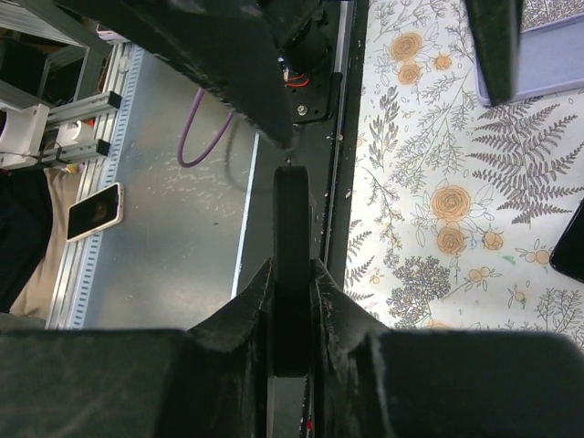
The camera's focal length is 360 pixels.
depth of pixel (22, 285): 85.4 cm
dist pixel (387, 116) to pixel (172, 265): 38.9 cm
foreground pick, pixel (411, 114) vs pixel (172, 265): pixel (411, 114)
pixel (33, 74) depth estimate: 222.8 cm
